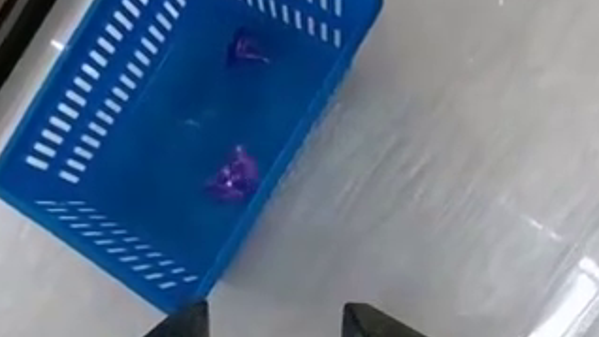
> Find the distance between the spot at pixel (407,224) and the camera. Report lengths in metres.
I'd say 0.283 metres.
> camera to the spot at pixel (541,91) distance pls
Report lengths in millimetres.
I'd estimate 288 millimetres.
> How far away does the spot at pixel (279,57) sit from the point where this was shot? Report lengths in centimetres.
That's 30.5 centimetres.
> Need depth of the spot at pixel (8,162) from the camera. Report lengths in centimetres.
The camera is 25.6 centimetres from the spot at pixel (8,162).
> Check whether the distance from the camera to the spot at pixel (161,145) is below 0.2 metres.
No.
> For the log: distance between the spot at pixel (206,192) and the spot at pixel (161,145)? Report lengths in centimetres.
Estimated: 3.5 centimetres.
